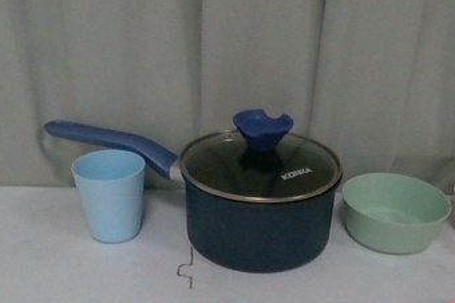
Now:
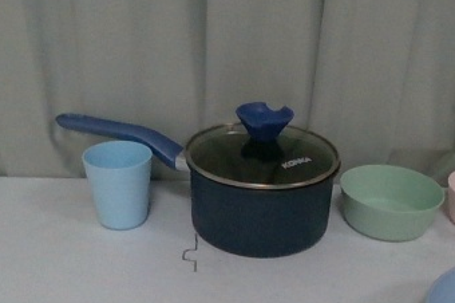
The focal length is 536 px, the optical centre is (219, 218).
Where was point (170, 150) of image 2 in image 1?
[164, 160]
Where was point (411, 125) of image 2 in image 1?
[415, 132]
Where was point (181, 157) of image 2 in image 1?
[175, 167]
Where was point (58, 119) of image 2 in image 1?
[47, 127]
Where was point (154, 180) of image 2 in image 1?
[148, 189]
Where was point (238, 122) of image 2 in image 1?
[235, 130]
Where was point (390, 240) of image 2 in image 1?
[394, 253]
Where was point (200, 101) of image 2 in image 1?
[195, 107]
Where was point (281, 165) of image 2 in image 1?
[280, 176]
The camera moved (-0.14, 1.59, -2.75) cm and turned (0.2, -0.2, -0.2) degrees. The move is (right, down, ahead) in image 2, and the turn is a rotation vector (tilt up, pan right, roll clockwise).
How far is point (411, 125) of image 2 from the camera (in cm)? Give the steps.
Same point in image 1: (415, 132)
Lens distortion: small
Corrected for the turn = (415, 132) rotated by (-0.2, 0.2, 0.2) degrees = (417, 134)
Disparity in y = 134 − 125 = 9 px, too small to triangulate
Estimated depth ≈ 66.2 cm
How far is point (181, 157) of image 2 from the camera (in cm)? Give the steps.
Same point in image 1: (175, 167)
Lens distortion: small
Corrected for the turn = (175, 167) rotated by (-0.2, 0.2, 0.2) degrees = (177, 169)
Disparity in y = 169 − 157 = 12 px
Pixels from centre = 169 − 218 = -49 px
Depth = (focal length × move down − pixels from centre × move ahead) / disparity = (536 × 1.59 − (-49) × (-2.75)) / 12 = (852.24 − 134.75) / 12 = 717.49 / 12 = 59.8 cm
